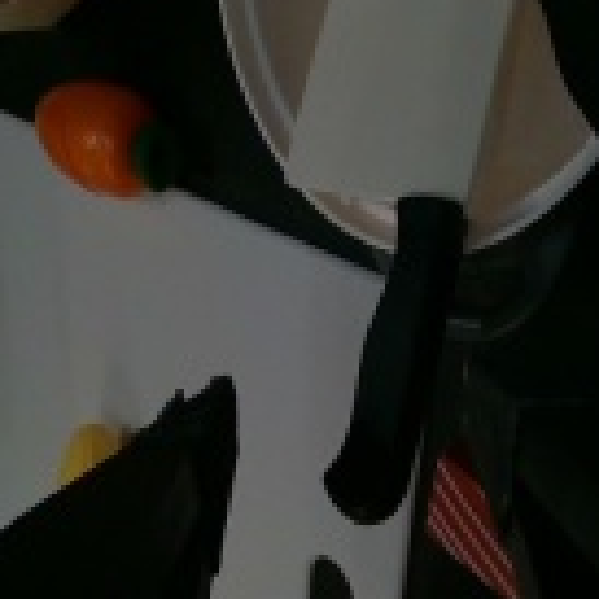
Question: Looking at this photo, is the black handle seen at 417,351 farther from the camera than point 59,203?
Answer: No.

Question: Which is further off, the white bowl seen at 526,137 or point 588,356?
Answer: Looks like point 588,356.

Question: Which is closest to the camera between point 94,408 and point 233,351?
Answer: Point 233,351 sits closer.

Question: Which is closer: point 19,229, point 351,94?
Answer: The nearer one is point 351,94.

Question: distance camera point 80,435
Answer in cm.
Answer: Estimated at 34.0 cm.

